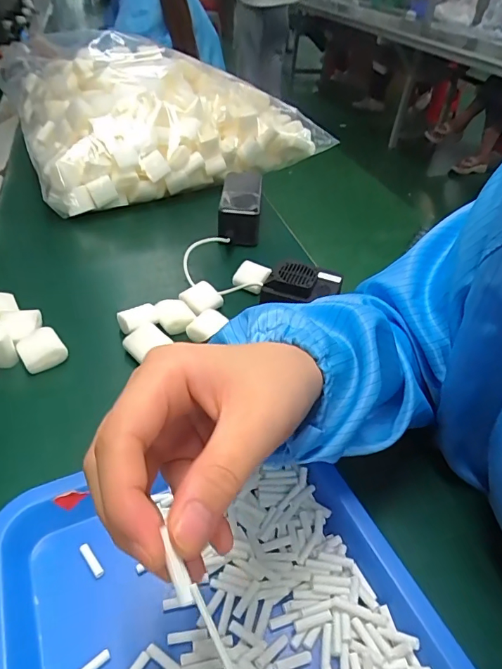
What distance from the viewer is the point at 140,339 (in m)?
0.426

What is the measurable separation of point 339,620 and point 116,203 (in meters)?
0.579

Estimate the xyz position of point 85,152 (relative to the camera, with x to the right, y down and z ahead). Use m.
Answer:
(-0.221, -0.242, 0.599)

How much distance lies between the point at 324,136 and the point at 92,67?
384mm

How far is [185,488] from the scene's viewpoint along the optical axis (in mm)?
147

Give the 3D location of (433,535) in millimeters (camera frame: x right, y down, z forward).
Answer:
(134, 148, 329)

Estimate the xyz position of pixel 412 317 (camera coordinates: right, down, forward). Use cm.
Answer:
(11.2, -1.2, 31.2)

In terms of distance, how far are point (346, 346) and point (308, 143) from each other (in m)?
0.589

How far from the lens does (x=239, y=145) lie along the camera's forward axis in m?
0.716

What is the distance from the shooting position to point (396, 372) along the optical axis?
28.2 cm

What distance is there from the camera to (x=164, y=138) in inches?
26.77

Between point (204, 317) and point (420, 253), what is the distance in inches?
8.56

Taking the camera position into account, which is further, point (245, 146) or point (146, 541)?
point (245, 146)

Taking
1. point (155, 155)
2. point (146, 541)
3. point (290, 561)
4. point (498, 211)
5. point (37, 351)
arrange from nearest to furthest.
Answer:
point (146, 541) < point (498, 211) < point (290, 561) < point (37, 351) < point (155, 155)

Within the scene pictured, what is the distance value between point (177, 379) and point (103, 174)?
1.782ft

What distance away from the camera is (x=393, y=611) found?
262 mm

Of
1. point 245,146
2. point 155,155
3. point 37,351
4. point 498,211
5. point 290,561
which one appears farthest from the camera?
point 245,146

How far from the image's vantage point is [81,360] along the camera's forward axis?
42.5 centimetres

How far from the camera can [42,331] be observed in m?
0.416

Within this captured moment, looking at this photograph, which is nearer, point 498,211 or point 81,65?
point 498,211

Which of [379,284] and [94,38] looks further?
[94,38]

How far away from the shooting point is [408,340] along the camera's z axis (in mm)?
315

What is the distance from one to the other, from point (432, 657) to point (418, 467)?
0.146m
